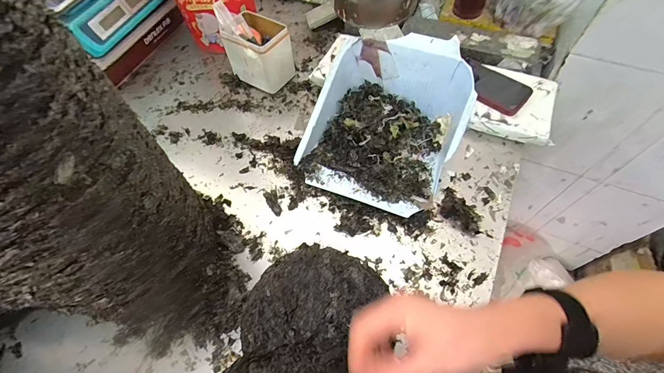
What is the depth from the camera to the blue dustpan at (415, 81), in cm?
51.9
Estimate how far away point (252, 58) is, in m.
0.60
